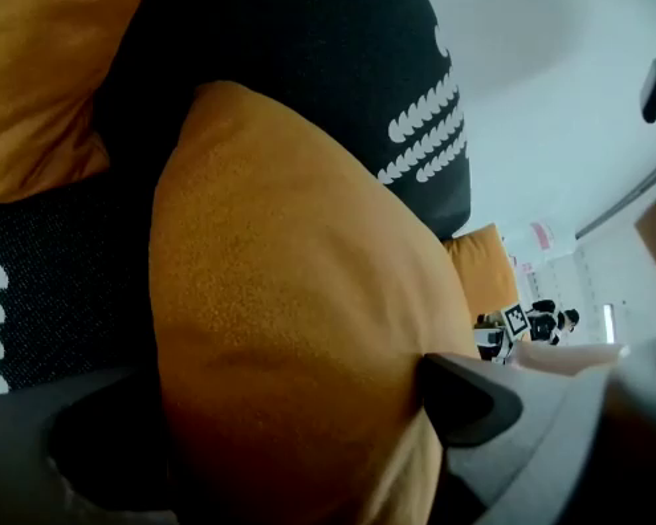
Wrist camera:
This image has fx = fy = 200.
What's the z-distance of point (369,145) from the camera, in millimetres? 256 mm
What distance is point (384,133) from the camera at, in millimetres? 247 mm
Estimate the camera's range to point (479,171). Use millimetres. 519 mm
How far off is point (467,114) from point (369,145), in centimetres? 27 cm
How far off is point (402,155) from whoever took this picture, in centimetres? 29 cm
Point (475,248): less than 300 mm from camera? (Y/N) N
